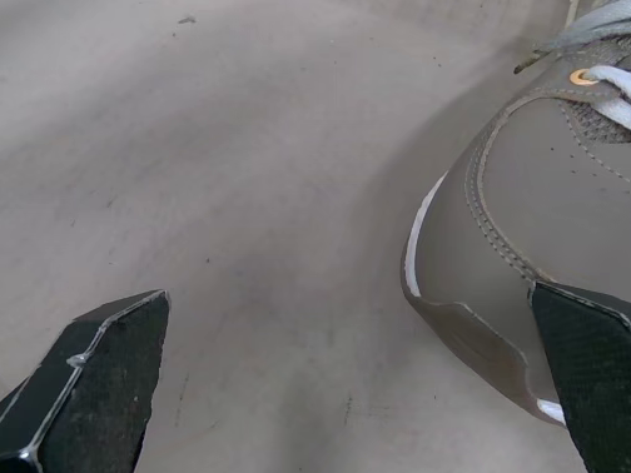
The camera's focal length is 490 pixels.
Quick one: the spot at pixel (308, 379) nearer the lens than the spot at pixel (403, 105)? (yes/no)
Yes.
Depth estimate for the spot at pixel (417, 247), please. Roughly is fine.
6 inches.
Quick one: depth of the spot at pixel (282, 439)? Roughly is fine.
5 inches.
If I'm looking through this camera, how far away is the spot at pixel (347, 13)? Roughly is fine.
9 inches.
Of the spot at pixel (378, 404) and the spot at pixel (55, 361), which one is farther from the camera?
The spot at pixel (378, 404).
